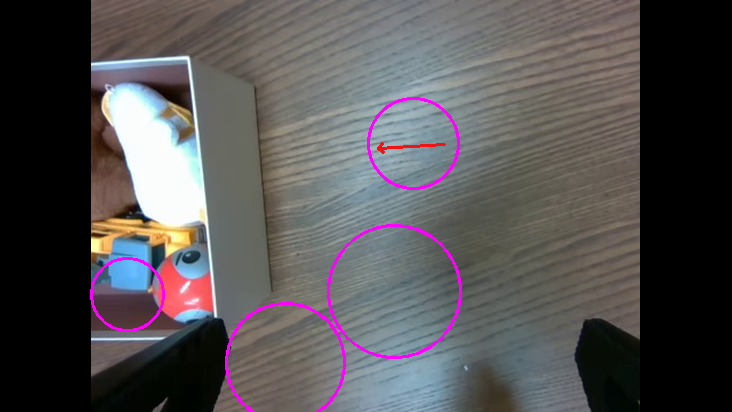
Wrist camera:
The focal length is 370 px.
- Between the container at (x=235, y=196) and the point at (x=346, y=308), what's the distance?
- ~14.2 cm
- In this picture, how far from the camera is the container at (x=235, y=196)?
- ~29.6 cm
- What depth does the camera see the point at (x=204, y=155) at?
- ~25.7 cm
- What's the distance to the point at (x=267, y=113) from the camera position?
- ~34.0 cm
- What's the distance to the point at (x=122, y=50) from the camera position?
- ~35.7 cm
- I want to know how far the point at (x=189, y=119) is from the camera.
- ~31.0 cm
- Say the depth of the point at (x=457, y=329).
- ~33.2 cm
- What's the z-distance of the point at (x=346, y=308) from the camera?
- ~34.8 cm
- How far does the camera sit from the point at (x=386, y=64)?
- ~31.8 cm
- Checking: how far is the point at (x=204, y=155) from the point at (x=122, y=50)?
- ~18.7 cm
